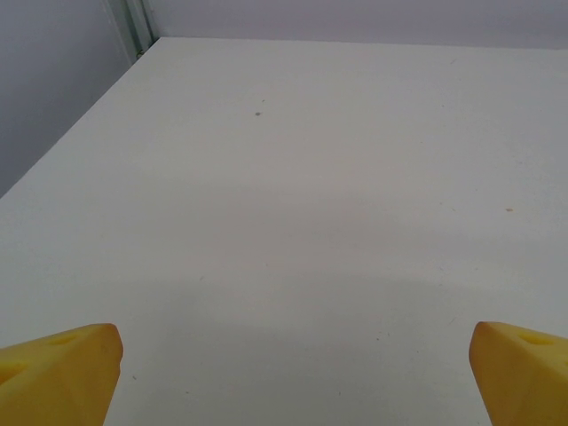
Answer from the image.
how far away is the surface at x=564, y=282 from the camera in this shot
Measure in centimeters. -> It's roughly 17.8 centimeters from the lens.
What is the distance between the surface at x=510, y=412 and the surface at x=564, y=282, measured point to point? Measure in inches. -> Estimated: 5.5 inches.
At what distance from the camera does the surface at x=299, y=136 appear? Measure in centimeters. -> 27.3 centimeters, roughly.
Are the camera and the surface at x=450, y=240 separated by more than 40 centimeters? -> No.
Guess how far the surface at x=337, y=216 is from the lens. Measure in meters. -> Close to 0.214 meters.
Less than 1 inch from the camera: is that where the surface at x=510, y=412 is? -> No.
